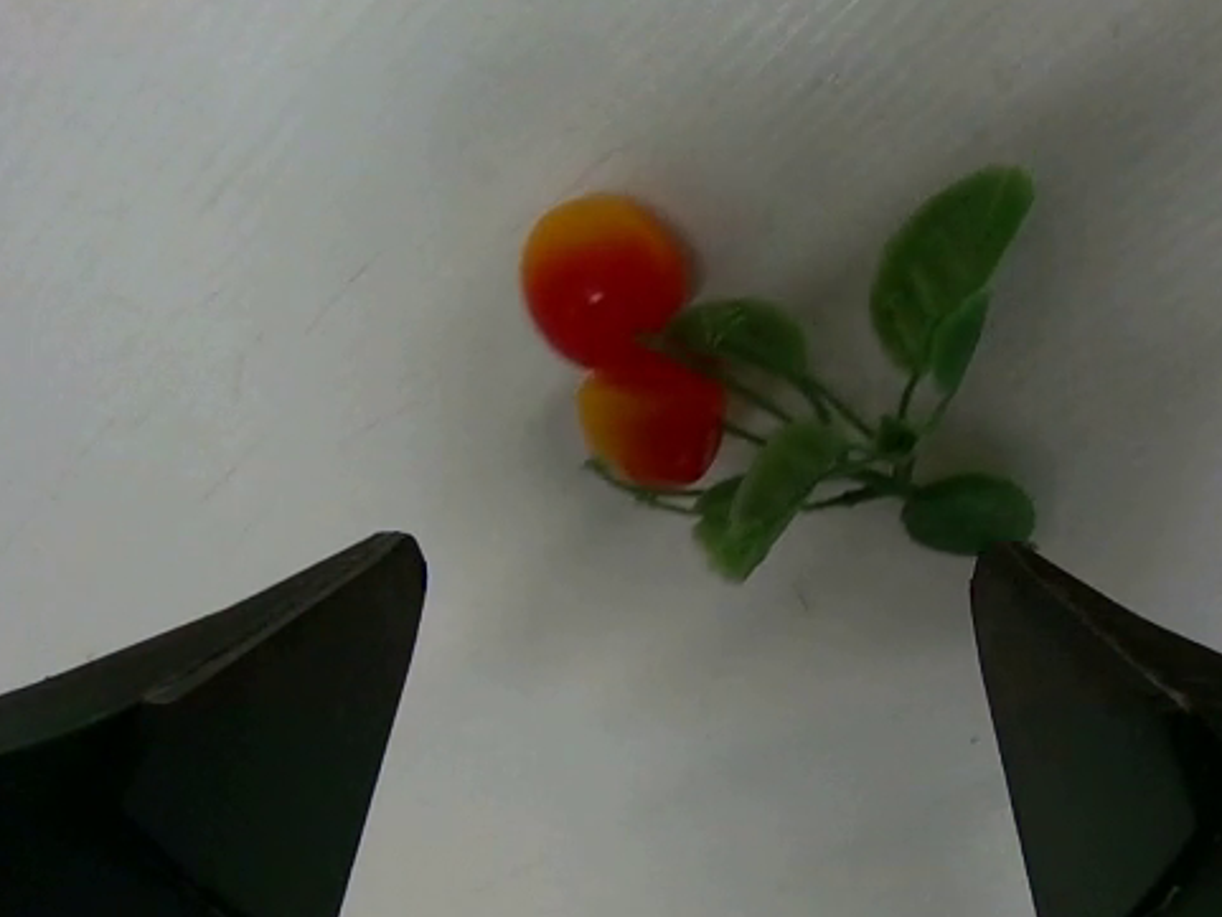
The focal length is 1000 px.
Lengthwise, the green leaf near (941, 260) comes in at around 32 mm.
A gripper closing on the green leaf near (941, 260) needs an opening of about 15 mm.
